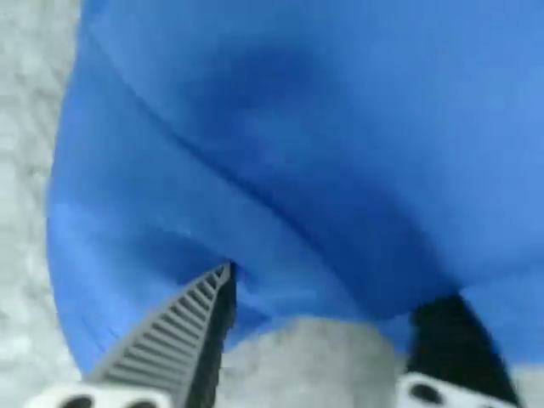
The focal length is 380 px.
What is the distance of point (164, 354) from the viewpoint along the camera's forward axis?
85 mm

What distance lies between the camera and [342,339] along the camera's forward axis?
155 mm

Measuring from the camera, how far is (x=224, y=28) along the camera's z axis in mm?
117

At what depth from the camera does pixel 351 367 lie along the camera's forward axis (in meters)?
0.160

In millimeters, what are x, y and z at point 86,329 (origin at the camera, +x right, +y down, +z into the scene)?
(-69, 46, 145)

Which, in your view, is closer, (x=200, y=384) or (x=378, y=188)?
(x=200, y=384)

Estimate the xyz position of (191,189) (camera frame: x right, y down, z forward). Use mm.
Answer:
(-27, -6, 129)

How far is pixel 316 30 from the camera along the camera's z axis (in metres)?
0.116

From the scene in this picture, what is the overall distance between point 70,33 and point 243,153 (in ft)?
0.213

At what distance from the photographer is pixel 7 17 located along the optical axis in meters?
0.118

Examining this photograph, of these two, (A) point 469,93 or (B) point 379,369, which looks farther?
(B) point 379,369

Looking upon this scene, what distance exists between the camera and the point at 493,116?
0.384 feet

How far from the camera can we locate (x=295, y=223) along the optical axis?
0.133m

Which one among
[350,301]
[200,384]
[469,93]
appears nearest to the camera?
[200,384]

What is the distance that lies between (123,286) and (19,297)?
54mm

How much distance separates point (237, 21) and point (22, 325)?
14.7cm

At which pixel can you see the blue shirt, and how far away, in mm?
[281,144], 125 mm

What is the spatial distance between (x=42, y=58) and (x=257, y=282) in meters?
0.102
